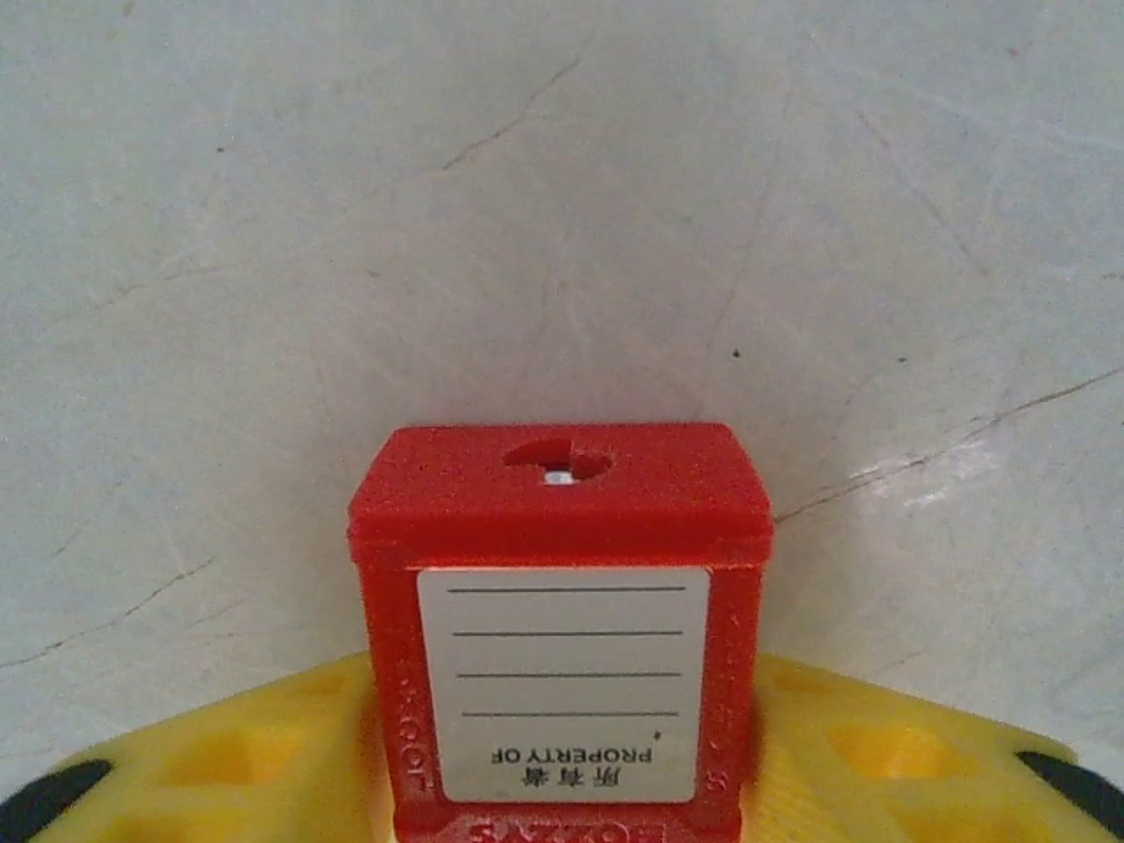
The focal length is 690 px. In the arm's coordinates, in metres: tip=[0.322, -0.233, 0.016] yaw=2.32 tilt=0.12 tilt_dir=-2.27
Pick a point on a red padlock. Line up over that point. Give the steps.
Red padlock: at (559, 578)
Spot straight below the gripper: (557, 684)
Offset right in the image ≈ 0.000 m
Offset up in the image ≈ 0.030 m
Image right, in the arm's axes = (cos(yaw), sin(yaw)) = (cos(2.32), sin(2.32)) = (-0.681, 0.732)
Image up, in the arm's axes = (-sin(yaw), cos(yaw)) = (-0.732, -0.681)
Move = offset right × image right + offset up × image up = 0.000 × (-0.681, 0.732) + 0.030 × (-0.732, -0.681) = (-0.022, -0.020) m
Goal = tip + move = (0.322, -0.233) + (-0.022, -0.020) = (0.300, -0.253) m
Distance to move = √((-0.022)² + (-0.020)²) = 0.030 m
Lined up already (within 0.02 m)? 0.030 ≥ 0.02, so no
